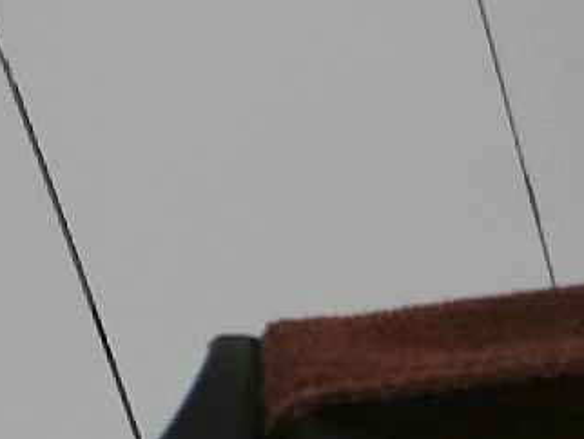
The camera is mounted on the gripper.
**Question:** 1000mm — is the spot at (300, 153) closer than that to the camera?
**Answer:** yes

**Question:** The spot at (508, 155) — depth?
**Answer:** roughly 724mm

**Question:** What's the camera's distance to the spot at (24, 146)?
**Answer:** roughly 608mm

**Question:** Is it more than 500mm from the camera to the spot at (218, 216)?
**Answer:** yes

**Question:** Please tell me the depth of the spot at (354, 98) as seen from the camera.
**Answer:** roughly 680mm

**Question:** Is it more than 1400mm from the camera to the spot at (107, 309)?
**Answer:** no

